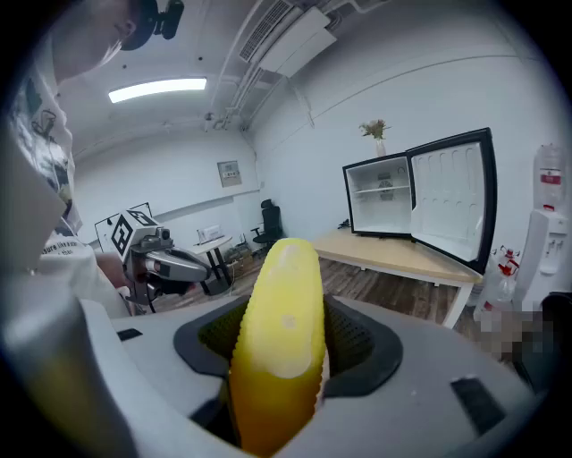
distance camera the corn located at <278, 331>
0.08 m
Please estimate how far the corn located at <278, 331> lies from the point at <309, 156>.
2.14 m
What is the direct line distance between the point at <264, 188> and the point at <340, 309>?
3.26 m
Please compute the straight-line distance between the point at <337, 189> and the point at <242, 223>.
2.16 m
